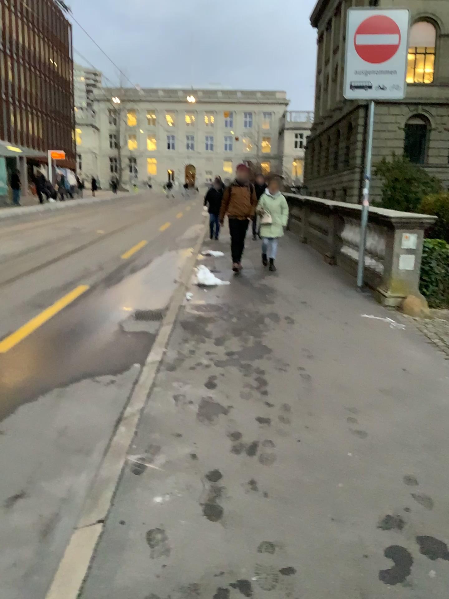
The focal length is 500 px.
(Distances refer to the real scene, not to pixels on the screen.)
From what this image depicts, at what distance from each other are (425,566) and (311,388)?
1.74 m

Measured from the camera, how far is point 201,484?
2521 mm

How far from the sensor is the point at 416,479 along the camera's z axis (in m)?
2.52

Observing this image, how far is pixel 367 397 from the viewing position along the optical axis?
3.49 metres

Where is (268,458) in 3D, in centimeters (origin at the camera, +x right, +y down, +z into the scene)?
(25, 91, 275)

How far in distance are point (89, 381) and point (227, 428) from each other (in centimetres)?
147

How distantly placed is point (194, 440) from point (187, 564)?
99cm

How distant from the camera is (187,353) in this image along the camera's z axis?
4.44 m

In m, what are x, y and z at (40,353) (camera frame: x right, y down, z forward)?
(-1.70, 0.56, 4.59)

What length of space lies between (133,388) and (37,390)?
0.74 m

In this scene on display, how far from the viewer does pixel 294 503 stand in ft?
7.75

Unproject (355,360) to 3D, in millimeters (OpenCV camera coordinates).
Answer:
(1113, 569, 4203)

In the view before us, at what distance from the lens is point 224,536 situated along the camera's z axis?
215 cm

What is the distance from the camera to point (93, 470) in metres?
2.77

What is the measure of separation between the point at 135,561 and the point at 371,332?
356 centimetres

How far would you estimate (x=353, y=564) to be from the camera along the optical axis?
6.52 feet

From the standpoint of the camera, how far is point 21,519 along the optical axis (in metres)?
2.41
